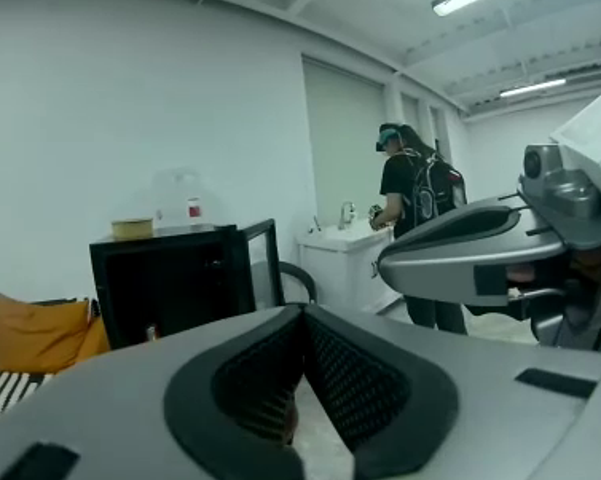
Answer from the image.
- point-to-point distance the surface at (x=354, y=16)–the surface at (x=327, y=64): 0.57 m
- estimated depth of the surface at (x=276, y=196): 1.79 m
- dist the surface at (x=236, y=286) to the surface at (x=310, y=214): 1.42 m
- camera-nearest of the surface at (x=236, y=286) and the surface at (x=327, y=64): the surface at (x=236, y=286)
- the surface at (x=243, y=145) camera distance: 1.57 m
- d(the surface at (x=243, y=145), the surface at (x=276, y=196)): 0.46 m
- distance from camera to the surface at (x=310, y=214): 2.01 m
